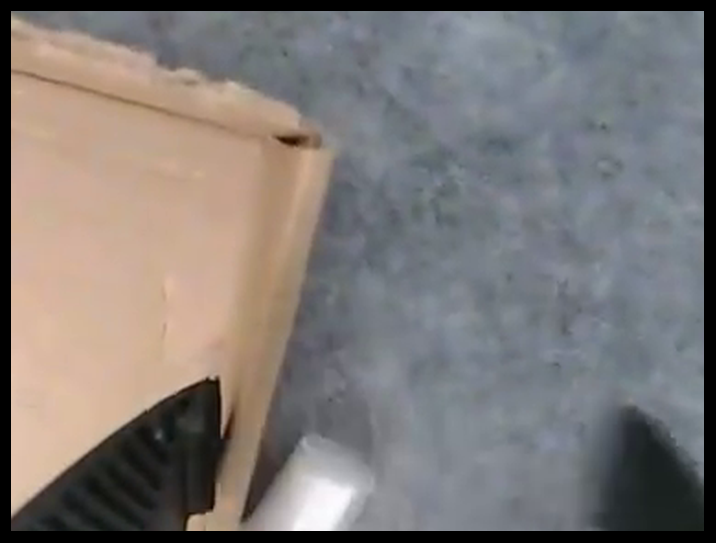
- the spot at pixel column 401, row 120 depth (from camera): 166 mm
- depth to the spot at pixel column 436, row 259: 170 mm
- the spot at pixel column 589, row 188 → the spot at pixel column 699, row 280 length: 30 mm
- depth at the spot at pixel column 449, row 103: 167 mm
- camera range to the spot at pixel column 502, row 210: 171 mm
